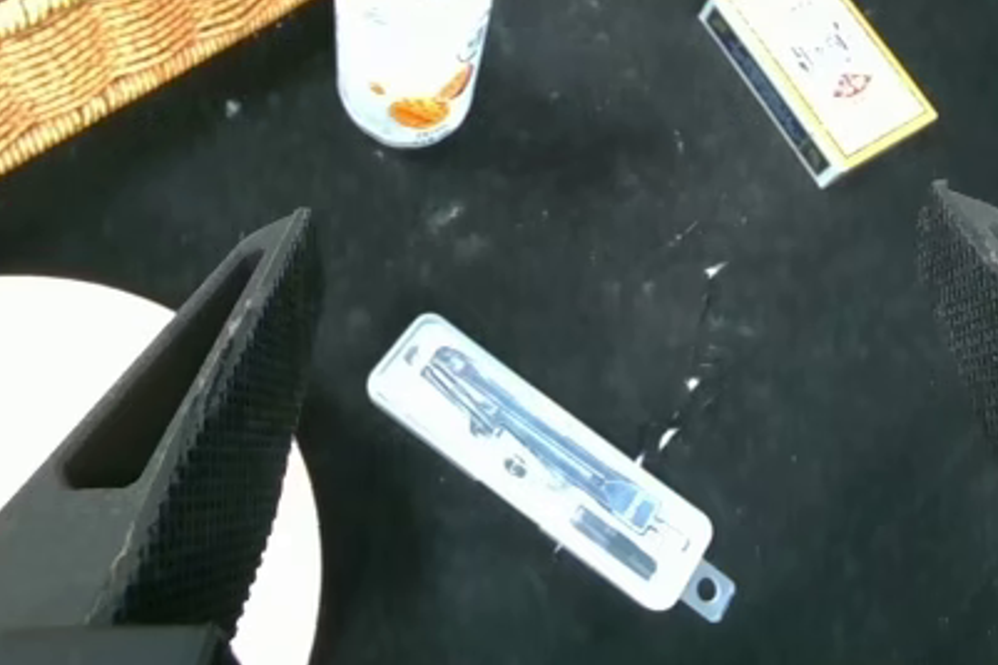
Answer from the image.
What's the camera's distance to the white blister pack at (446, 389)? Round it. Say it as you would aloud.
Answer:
eleven inches
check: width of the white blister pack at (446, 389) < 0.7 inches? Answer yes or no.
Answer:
no
